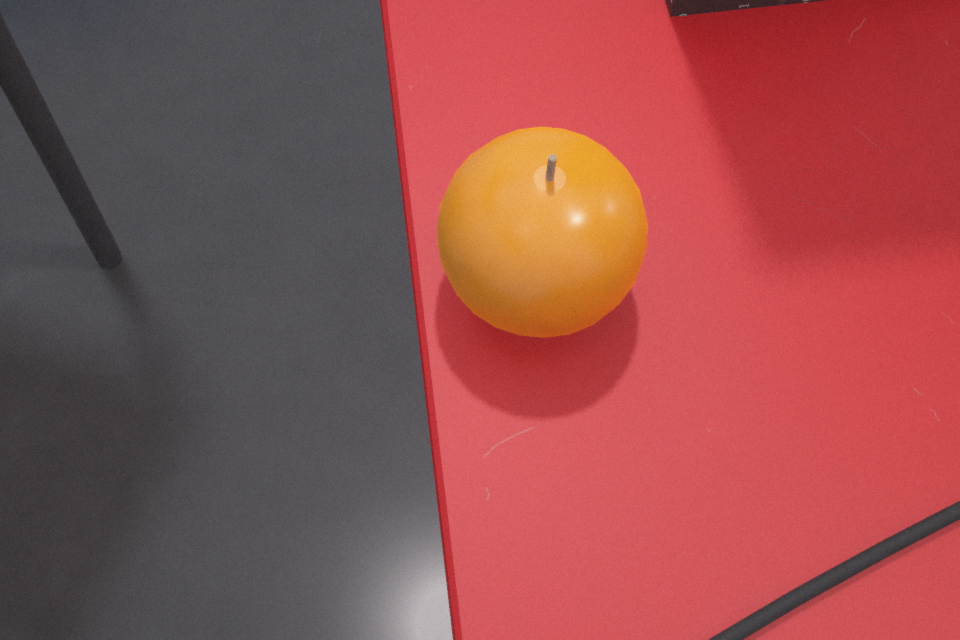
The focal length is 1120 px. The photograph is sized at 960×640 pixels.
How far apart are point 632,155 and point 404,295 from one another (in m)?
0.859

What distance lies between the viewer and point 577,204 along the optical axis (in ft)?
1.061

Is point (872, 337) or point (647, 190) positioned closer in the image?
point (872, 337)

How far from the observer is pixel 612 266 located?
1.080 ft

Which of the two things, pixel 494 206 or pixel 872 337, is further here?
pixel 872 337

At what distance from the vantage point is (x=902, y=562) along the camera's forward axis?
33.9 centimetres

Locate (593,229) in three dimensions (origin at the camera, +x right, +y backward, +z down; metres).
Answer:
(0.033, -0.324, -0.026)

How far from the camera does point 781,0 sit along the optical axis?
0.435 metres

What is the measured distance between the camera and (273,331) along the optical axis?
1227 millimetres

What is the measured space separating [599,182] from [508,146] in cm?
3.0

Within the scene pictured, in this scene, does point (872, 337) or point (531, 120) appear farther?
point (531, 120)

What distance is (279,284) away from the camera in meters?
1.253

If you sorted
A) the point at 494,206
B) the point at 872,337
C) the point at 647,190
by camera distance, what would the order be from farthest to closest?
the point at 647,190 → the point at 872,337 → the point at 494,206

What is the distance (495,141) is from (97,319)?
0.981 meters

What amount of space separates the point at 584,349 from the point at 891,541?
0.110 m

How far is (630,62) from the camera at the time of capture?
423 mm

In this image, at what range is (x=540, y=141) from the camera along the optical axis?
33.4cm

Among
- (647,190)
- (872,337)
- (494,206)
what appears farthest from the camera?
(647,190)

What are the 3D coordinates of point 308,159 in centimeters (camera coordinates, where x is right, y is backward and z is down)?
(-20.3, -133.1, -19.0)

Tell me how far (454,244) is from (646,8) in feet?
0.519

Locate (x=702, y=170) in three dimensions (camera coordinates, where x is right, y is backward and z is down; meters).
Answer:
(0.079, -0.402, -0.053)

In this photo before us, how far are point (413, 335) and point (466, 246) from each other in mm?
902

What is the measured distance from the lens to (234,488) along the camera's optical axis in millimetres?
1144
